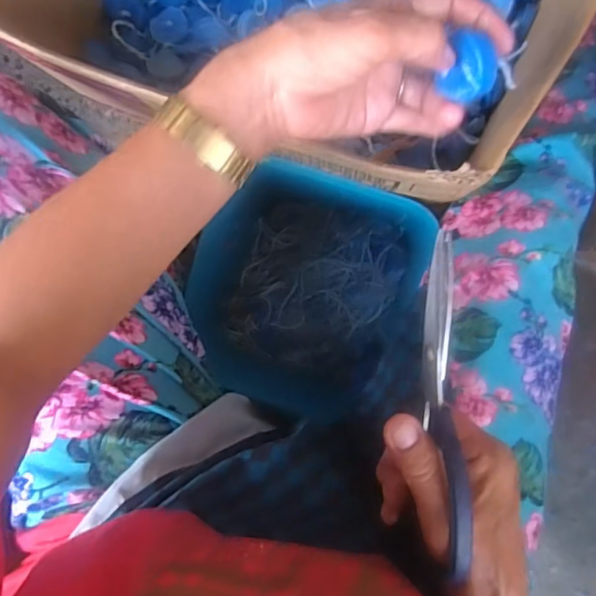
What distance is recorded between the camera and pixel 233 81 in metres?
0.270

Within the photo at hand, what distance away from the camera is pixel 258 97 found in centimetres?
27.4

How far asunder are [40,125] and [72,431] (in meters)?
0.193

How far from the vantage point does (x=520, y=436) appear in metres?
0.373

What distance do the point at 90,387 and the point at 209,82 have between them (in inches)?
7.95

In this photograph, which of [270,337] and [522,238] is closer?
[522,238]

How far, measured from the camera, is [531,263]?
374 millimetres

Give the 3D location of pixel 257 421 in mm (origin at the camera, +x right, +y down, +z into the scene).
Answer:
(-31, 95, 431)

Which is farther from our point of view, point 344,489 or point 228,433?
point 228,433

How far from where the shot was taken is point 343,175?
1.390ft

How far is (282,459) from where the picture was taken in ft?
1.153

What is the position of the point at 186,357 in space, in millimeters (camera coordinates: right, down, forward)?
(-80, 43, 403)

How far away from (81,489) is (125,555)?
5.52 inches

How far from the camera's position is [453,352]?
0.379 m

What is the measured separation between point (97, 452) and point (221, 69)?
9.64 inches

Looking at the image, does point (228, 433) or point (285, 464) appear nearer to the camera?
point (285, 464)

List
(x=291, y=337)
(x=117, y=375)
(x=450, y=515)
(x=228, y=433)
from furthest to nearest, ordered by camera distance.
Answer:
1. (x=291, y=337)
2. (x=228, y=433)
3. (x=117, y=375)
4. (x=450, y=515)

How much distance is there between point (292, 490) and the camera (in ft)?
1.105

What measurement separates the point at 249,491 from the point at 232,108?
0.712 feet

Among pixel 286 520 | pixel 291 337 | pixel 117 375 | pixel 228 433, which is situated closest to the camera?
pixel 286 520

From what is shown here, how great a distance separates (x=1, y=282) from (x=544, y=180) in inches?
13.92

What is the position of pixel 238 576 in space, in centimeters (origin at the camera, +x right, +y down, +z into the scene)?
(-2.3, 11.1, 22.6)

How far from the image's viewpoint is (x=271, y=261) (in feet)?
1.940
